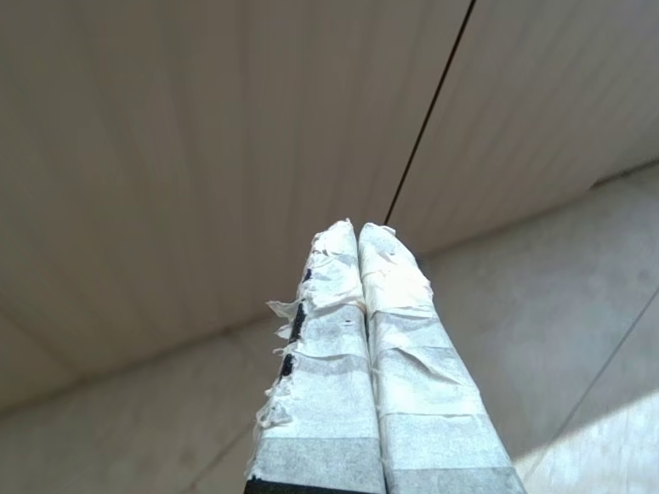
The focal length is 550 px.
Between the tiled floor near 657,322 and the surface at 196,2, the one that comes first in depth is the surface at 196,2.
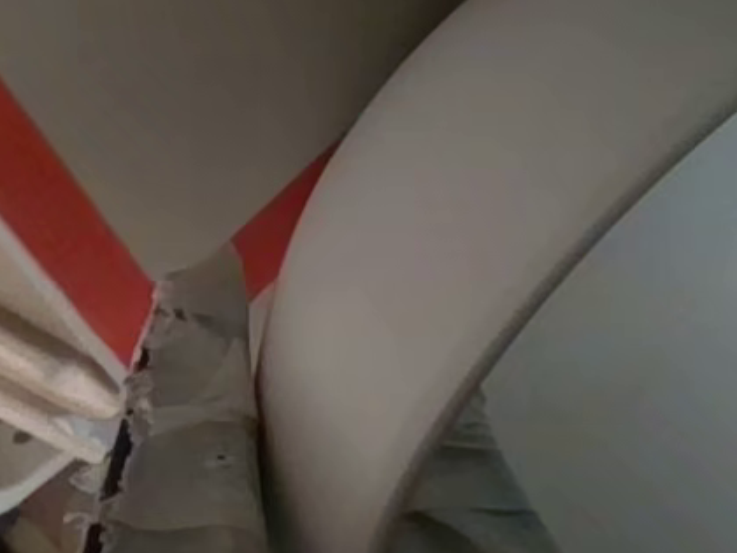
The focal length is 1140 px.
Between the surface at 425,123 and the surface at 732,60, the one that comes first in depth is the surface at 732,60.
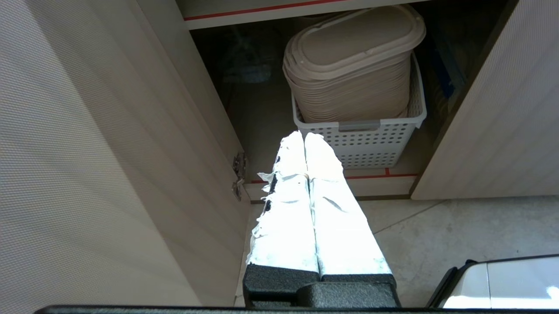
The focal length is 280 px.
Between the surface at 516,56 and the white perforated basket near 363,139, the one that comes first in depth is the surface at 516,56.
